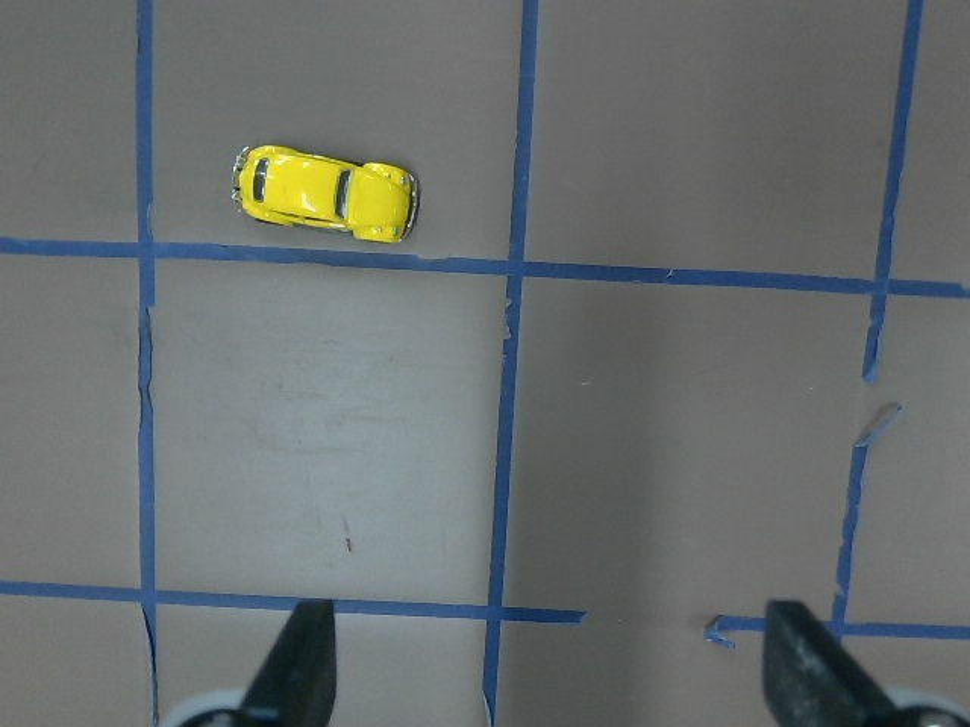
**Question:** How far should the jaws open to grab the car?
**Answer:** 4.2 centimeters, roughly.

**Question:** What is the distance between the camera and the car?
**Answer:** Close to 41.7 centimeters.

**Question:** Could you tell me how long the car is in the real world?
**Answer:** Looks like 11.3 centimeters.

